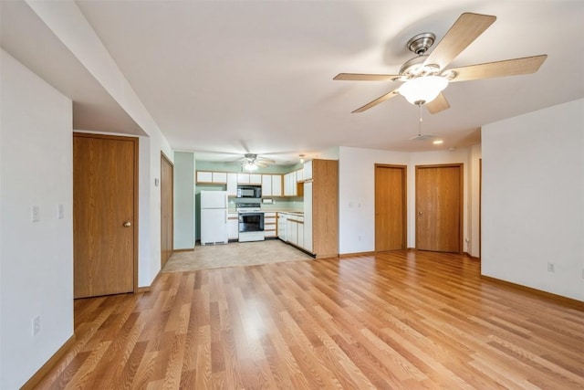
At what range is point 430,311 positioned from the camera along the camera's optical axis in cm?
247

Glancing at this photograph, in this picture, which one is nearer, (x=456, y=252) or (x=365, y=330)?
(x=365, y=330)

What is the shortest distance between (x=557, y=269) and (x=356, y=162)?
337cm

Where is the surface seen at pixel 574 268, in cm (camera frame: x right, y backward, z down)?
(331, -270, 86)

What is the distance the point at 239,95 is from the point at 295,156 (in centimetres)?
371

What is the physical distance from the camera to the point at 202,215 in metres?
6.09

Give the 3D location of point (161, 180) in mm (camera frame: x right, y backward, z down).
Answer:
(-2285, -4043, -257)

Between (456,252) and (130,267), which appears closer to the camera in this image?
(130,267)

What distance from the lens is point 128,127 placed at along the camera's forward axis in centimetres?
268

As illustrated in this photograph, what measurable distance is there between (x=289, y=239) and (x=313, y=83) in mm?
4541

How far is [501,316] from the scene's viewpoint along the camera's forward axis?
2393 millimetres

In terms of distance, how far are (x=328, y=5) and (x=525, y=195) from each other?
3656 mm

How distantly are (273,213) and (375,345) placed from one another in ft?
17.3

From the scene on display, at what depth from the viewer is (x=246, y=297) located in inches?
113

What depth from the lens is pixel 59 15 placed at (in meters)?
1.21

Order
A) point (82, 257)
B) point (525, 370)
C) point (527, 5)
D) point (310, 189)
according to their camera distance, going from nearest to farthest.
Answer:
point (527, 5), point (525, 370), point (82, 257), point (310, 189)

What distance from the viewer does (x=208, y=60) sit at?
1.86m

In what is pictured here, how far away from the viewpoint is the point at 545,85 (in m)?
2.32

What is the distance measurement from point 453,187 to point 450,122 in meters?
2.39

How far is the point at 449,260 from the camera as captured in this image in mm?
4594

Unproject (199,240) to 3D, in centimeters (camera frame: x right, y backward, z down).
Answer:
(-262, -650, 129)

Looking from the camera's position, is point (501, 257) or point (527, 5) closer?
point (527, 5)

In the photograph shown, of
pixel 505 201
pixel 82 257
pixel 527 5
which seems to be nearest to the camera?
pixel 527 5
